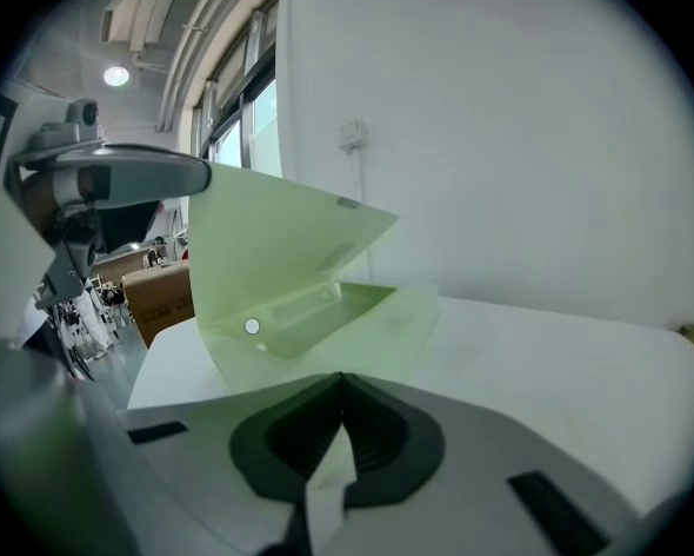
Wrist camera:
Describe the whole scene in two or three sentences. A pale green translucent folder or case lies open on a white table beside a plain white wall, with a grey gripper in the foreground. Another robotic gripper on the left is at the raised green flap. Behind it are tall windows, a brown cardboard box and a cluttered room.
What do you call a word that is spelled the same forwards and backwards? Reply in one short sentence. It is called a palindrome.
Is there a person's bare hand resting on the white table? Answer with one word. No
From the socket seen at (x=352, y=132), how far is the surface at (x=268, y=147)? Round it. 124 cm.
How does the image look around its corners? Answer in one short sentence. The corners are dark, as with a wide-angle lens.
